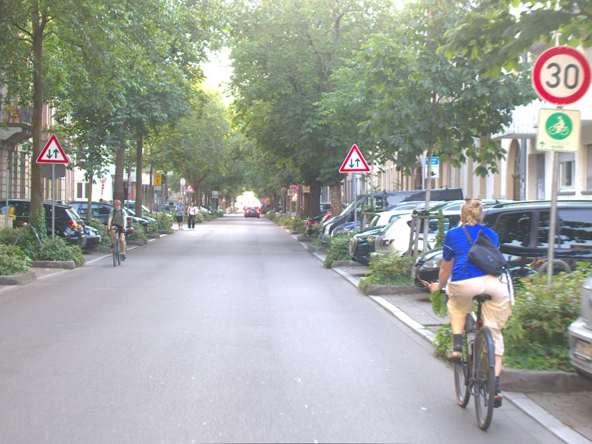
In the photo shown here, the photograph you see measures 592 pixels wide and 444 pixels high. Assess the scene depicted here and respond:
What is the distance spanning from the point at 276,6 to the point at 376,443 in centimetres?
3559

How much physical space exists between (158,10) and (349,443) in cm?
1837

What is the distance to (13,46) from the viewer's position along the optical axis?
95.9 feet

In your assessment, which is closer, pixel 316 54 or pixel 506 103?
pixel 506 103

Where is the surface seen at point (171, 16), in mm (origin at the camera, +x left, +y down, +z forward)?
(2457, -4017, 24897)

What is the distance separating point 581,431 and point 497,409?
70 centimetres

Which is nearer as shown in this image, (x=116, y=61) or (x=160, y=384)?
(x=160, y=384)

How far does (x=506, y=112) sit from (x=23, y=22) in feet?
40.9

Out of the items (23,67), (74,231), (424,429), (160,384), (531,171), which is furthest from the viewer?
(531,171)

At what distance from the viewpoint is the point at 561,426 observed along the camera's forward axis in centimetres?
945

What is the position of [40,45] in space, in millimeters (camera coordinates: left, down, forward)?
(6866, -4717, 34069)

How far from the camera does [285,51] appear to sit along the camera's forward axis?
44.2 metres

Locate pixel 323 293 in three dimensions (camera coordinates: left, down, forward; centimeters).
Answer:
(-51, 132, 2372)

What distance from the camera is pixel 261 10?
45731mm

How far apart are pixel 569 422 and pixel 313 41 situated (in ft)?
114

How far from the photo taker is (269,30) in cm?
4597

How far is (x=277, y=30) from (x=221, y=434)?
120 ft

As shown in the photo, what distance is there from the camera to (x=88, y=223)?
117ft

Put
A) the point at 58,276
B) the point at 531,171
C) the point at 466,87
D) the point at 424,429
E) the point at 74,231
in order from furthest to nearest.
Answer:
the point at 531,171 → the point at 74,231 → the point at 58,276 → the point at 466,87 → the point at 424,429

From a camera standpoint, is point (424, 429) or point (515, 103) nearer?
point (424, 429)

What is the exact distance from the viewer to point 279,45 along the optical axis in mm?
45053

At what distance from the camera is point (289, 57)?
44352 millimetres

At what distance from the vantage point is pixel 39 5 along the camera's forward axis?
2732cm
